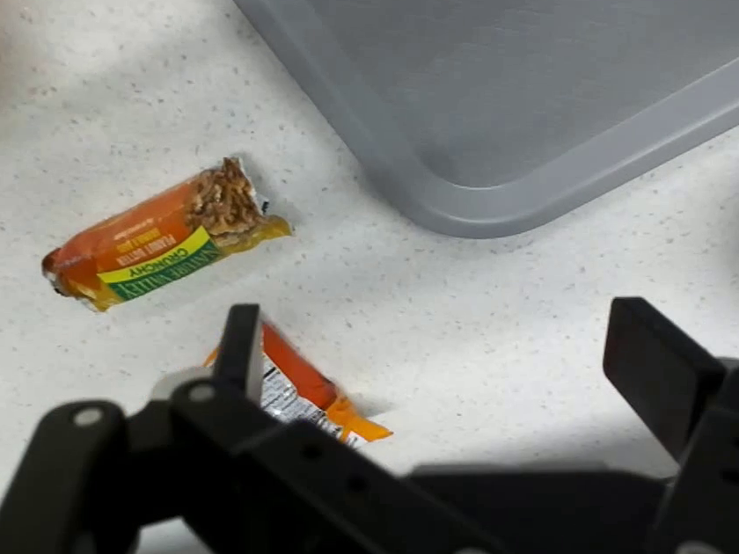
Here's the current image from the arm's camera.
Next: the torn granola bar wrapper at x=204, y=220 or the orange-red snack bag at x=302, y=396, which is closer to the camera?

the torn granola bar wrapper

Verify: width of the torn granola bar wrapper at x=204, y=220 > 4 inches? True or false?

false

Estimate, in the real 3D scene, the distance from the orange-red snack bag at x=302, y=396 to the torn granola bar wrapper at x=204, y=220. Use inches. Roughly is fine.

approx. 5 inches

